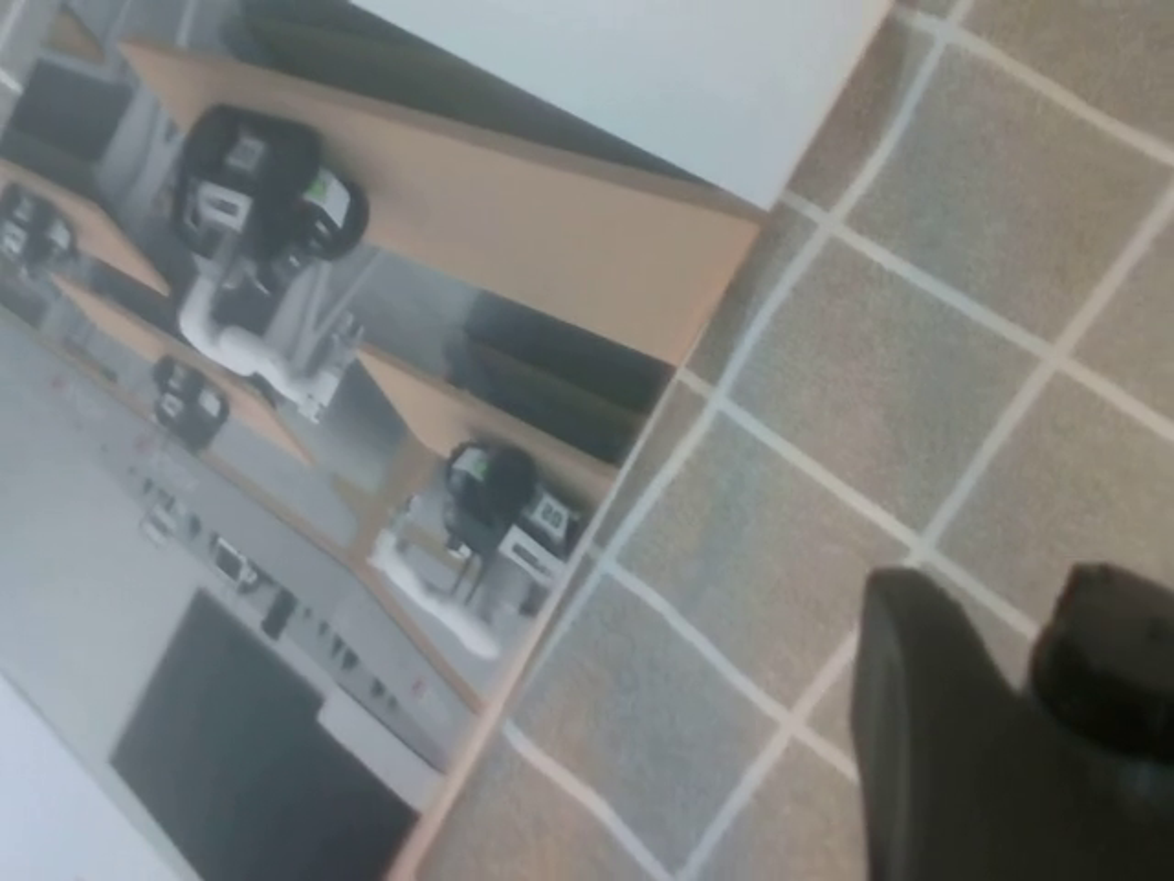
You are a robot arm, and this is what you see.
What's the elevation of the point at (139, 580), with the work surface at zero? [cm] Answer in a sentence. Its height is 0.0 cm.
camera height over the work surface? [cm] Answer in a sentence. It's 20.5 cm up.
